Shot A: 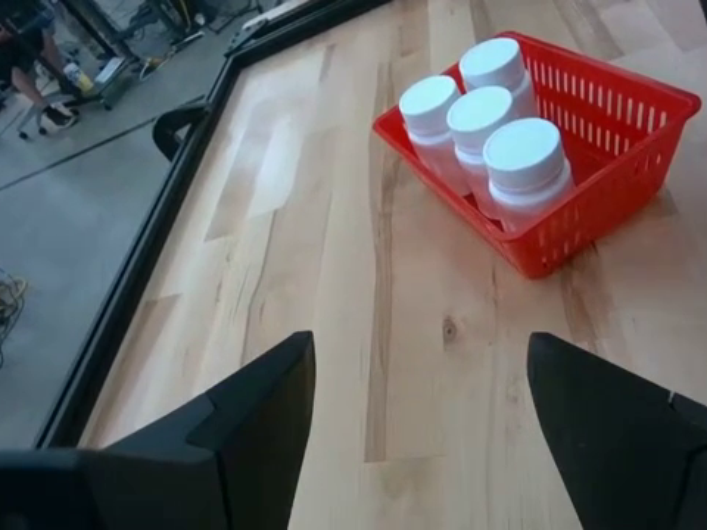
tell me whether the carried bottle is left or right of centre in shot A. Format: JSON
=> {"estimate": "right"}
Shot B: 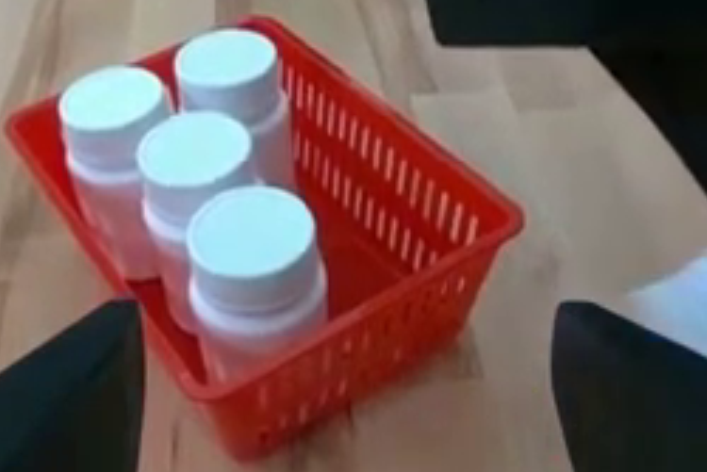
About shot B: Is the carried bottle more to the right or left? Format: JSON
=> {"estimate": "left"}
